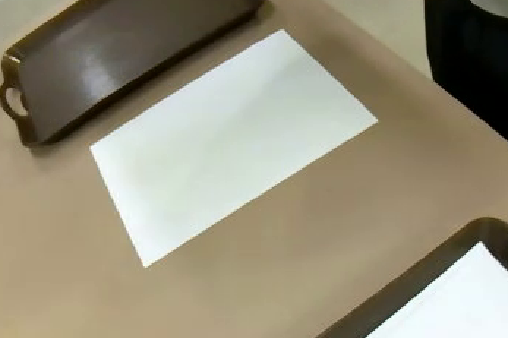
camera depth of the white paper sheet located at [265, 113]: 605 mm
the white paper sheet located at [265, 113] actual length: 294 mm
